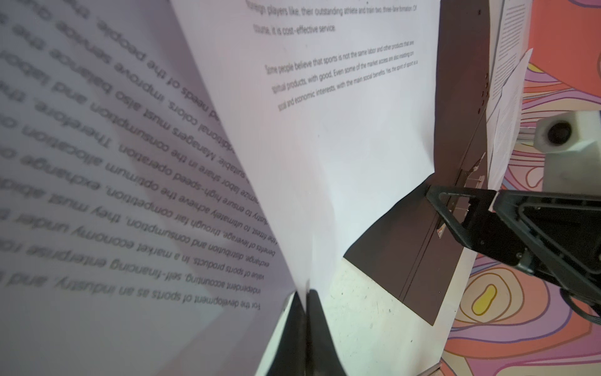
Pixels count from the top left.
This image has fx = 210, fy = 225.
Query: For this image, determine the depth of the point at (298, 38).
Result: 9.2 cm
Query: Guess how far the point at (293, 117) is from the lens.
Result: 10.0 cm
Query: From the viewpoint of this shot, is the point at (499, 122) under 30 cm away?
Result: nope
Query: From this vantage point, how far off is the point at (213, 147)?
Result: 8.2 cm
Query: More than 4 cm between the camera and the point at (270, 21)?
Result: yep
